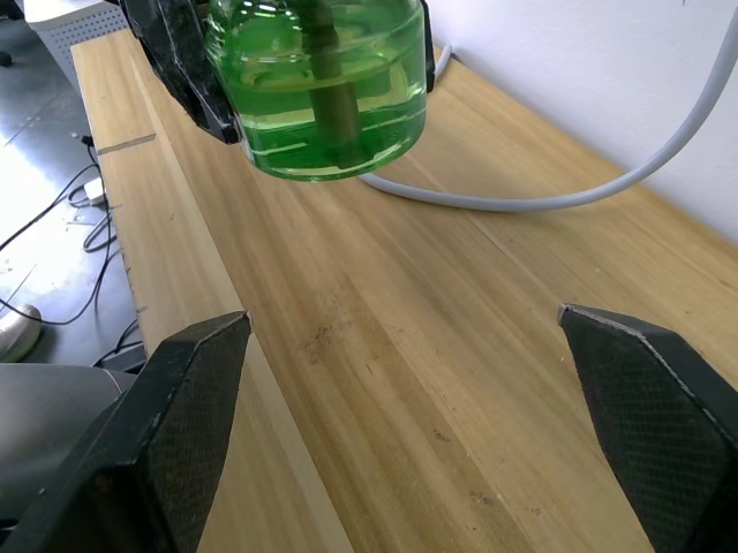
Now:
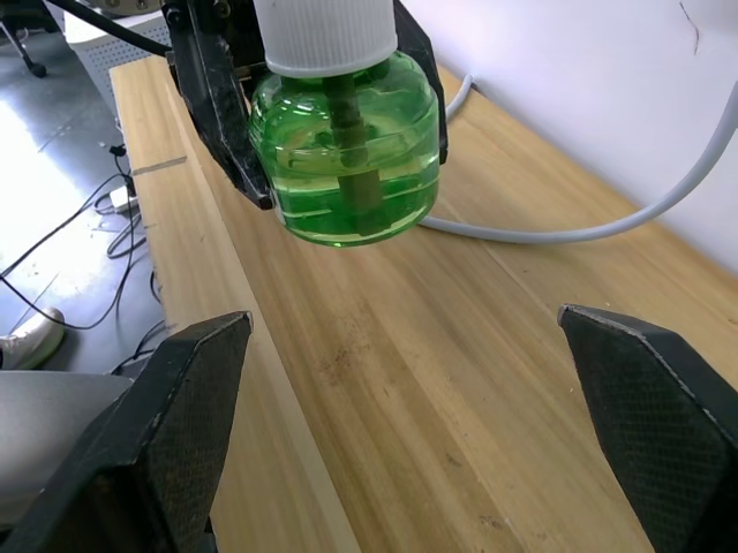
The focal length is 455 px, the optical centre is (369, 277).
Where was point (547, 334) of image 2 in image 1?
[535, 303]
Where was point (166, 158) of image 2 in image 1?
[133, 136]
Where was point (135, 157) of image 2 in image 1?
[100, 136]
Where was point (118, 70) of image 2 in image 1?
[80, 47]
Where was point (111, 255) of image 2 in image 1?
[88, 248]
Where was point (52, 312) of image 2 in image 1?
[27, 309]
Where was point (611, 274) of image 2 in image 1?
[600, 240]
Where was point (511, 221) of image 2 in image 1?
[495, 190]
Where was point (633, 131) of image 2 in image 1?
[618, 94]
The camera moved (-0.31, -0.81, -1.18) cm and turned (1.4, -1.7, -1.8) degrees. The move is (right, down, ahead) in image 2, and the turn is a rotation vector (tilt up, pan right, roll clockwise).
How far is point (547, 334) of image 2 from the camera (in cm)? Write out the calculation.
In image 1: (535, 303)
Lens distortion: small
Without the rotation = (535, 303) rotated by (-1.4, 1.7, 1.8) degrees = (550, 320)
Disparity in y = 320 - 334 = -14 px
Pixels from centre = 320 - 277 = 43 px
Depth = (focal length * move down - pixels from centre * move ahead) / disparity = (455 * (-0.81) - 43 * (-1.18)) / (-14) = (-368.55 - (-50.74)) / (-14) = -317.81 / (-14) = 22.7 cm
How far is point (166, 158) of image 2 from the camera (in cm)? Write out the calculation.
In image 1: (133, 136)
Lens distortion: small
Without the rotation = (133, 136) rotated by (-1.4, 1.7, 1.8) degrees = (156, 143)
Disparity in y = 143 - 158 = -15 px
Pixels from centre = 143 - 277 = -134 px
Depth = (focal length * move down - pixels from centre * move ahead) / disparity = (455 * (-0.81) - (-134) * (-1.18)) / (-15) = (-368.55 - 158.12) / (-15) = -526.67 / (-15) = 35.1 cm
